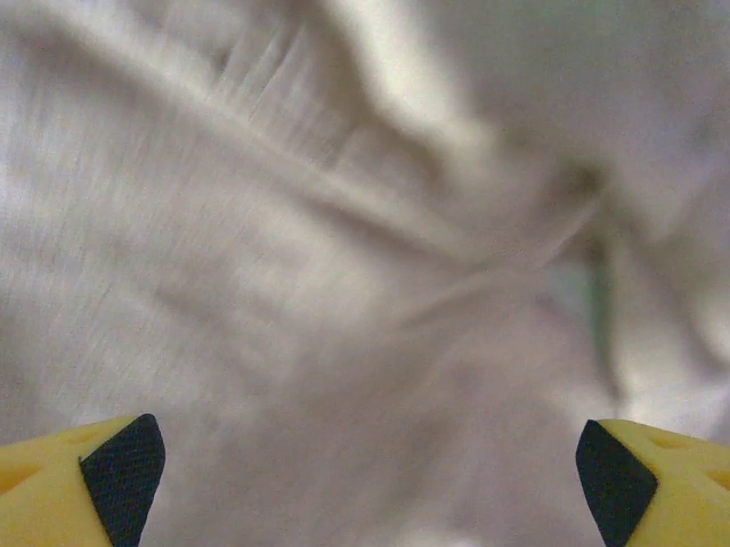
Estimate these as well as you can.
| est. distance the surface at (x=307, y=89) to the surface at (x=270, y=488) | 6 inches. |
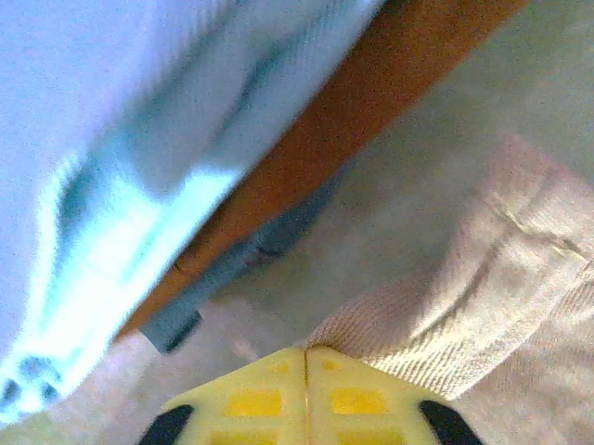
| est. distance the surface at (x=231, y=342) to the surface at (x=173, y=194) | 6 inches. |
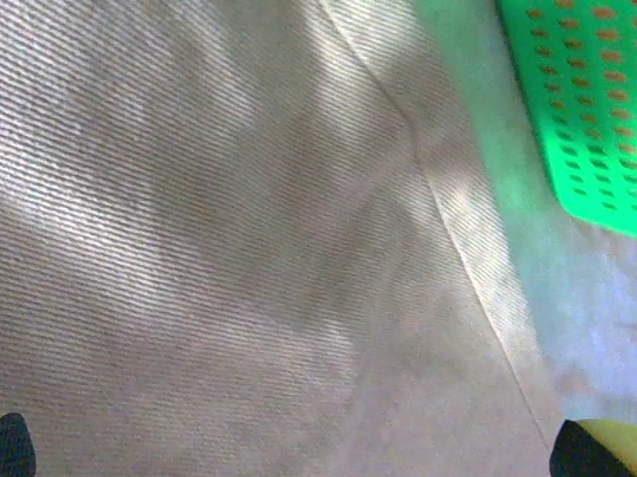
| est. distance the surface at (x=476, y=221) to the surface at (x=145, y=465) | 6 inches. |
